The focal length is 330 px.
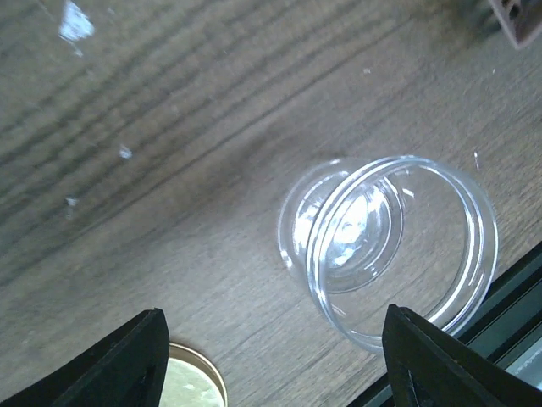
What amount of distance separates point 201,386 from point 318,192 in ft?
0.396

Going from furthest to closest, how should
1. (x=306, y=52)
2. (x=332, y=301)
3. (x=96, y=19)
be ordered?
(x=332, y=301) → (x=306, y=52) → (x=96, y=19)

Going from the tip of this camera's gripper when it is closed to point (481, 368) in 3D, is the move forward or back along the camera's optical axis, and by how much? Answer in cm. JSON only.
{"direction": "back", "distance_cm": 3.7}

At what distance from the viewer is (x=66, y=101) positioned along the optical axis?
149 mm

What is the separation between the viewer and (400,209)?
198mm

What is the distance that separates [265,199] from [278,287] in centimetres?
5.1

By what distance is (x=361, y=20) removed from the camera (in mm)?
177

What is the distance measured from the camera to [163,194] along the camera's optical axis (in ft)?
0.543

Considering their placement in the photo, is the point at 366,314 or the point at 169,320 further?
the point at 366,314

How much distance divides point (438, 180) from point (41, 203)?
0.707 feet

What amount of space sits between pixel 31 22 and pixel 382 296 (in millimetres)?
227

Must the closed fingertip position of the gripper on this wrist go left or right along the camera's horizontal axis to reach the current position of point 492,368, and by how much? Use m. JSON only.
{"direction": "right", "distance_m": 0.038}

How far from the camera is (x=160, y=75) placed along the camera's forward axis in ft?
0.516

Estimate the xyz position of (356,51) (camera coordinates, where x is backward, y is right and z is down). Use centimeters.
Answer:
(-17.9, 4.4, -8.4)

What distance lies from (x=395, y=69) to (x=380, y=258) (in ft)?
0.359

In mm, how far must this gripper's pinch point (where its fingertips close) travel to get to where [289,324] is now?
103

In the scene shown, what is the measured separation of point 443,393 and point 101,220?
154 mm

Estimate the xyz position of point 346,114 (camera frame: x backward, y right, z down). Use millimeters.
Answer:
(-183, 40, -51)

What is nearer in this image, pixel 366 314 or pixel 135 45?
pixel 135 45

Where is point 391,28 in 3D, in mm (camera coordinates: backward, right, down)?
(-182, 65, -98)

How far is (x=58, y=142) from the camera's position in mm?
151

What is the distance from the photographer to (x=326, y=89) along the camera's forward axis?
17.8 cm

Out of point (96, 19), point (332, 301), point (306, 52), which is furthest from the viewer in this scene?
point (332, 301)

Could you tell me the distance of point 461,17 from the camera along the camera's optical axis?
0.191 meters

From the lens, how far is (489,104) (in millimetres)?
204

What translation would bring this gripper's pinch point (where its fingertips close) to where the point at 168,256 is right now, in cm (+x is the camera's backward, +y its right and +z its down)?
(-7.5, -5.5, -0.9)

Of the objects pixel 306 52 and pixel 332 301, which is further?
pixel 332 301
